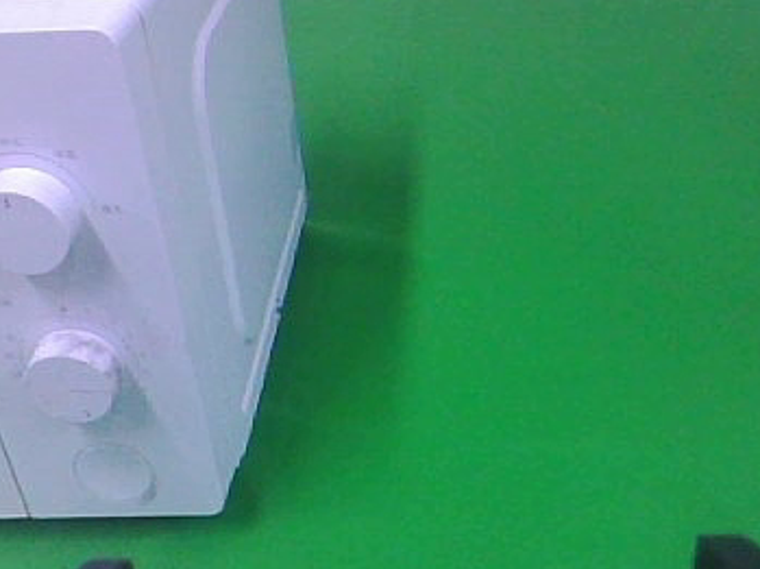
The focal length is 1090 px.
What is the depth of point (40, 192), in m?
0.387
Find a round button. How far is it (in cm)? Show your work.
Position in the image: (25, 214)
Edge pixels: (1, 267), (47, 173)
Size in pixels = sqrt((47 - 1)^2 + (267 - 173)^2) = 105 px
Physical size: about 3.9 cm
Distance from the camera = focal length * physical size / size in pixels = 1090 * 3.9 / 105 = 40.5 cm
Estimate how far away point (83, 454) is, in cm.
48.0
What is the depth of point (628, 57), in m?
0.881
